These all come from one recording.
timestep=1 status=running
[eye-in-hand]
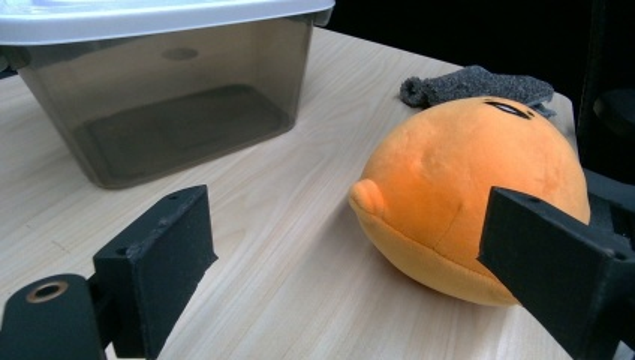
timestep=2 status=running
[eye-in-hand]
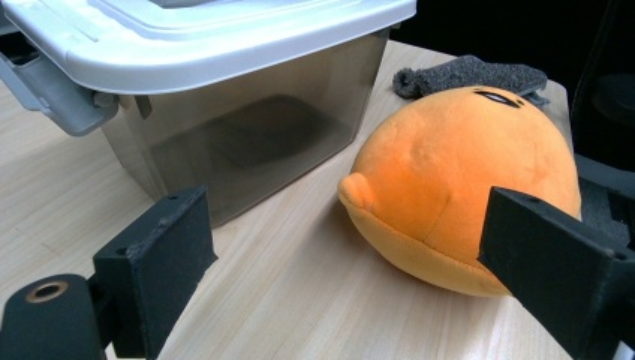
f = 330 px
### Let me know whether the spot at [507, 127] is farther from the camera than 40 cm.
No

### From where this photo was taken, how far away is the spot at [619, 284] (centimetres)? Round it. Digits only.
6

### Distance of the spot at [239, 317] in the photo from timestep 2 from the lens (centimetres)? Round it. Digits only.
19

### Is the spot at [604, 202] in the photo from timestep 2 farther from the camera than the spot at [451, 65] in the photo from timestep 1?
Yes

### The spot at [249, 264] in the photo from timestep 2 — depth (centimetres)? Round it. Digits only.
22

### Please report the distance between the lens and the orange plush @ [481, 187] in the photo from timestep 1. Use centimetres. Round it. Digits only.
16

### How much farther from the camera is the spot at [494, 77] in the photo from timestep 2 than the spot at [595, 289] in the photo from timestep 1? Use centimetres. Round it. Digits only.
34

